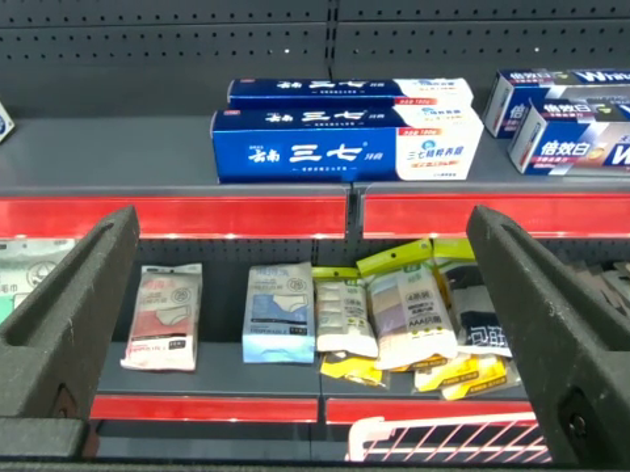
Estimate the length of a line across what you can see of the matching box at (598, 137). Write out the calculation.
Real span ≈ 6.5 cm
Edge pixels: (598, 174), (599, 103)
Apparent span = √((599 - 598)² + (174 - 103)²) = 71 px
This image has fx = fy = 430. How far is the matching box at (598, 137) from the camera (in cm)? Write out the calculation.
Distance from the camera = focal length × real span / apparent span = 430 × 6.5 / 71 = 39.4 cm
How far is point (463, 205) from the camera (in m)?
0.38
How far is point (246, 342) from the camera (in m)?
0.72
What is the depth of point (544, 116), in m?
0.37
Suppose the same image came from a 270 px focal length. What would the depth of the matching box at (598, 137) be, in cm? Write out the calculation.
Distance from the camera = focal length × real span / apparent span = 270 × 6.5 / 71 = 24.7 cm
